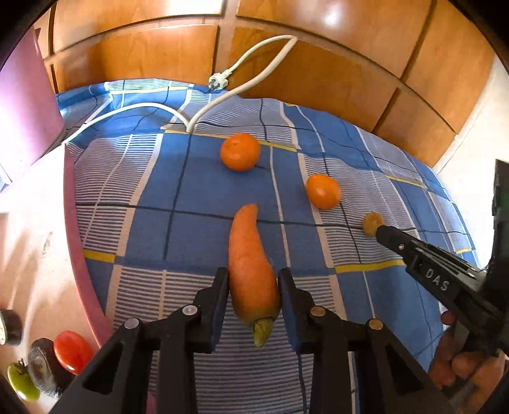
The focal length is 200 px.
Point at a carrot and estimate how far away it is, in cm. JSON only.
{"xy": [253, 288], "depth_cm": 9.7}
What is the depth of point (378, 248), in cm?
18.0
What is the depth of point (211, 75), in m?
0.269
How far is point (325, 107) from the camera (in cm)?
33.6
